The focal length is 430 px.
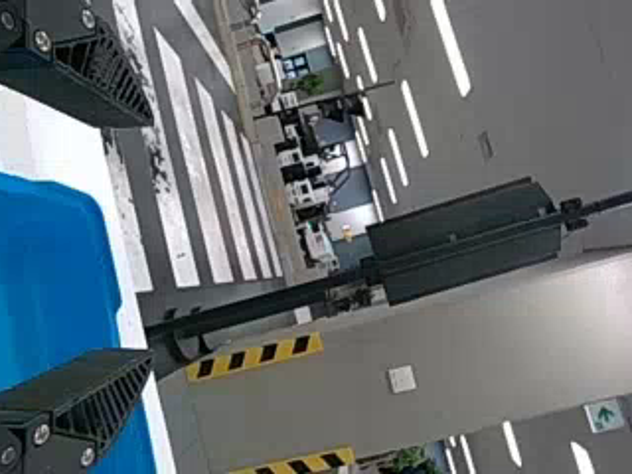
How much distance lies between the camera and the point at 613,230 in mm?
2682

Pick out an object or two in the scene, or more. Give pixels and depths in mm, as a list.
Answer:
- green-marked sign [605, 415]: 3099 mm
- grey ceiling [552, 79]: 2921 mm

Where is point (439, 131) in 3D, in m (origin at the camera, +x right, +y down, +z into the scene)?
(1.632, -1.404, 5.710)

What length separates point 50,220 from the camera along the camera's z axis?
1.371ft

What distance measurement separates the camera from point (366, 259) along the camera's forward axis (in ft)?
5.480

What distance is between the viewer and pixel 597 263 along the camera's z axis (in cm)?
227.6

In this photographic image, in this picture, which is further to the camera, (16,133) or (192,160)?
(192,160)

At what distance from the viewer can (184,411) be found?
2.277 meters

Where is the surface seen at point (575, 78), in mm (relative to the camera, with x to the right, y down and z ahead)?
(1613, -991, 2677)

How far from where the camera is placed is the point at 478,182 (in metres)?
4.817

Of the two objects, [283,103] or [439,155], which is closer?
[439,155]

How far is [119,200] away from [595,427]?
3.615 m

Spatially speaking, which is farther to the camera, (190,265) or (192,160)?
(192,160)

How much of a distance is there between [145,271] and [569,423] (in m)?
3.645

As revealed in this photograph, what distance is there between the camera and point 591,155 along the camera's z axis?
2.728 m

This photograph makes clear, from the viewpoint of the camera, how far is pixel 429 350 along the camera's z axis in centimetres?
232.0

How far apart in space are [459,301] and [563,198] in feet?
4.921

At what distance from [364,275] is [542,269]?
4.583ft
